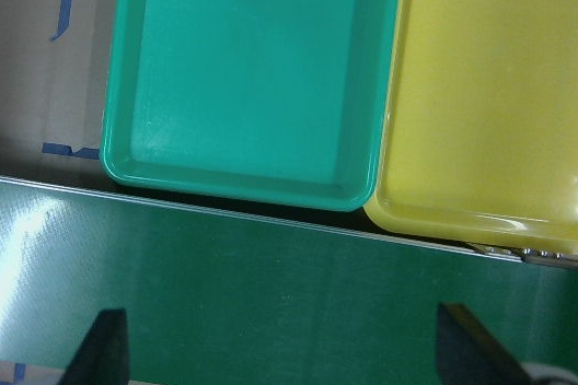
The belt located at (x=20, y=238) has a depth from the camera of 421mm.
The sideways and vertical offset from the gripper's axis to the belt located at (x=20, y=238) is 195mm left and 57mm down.
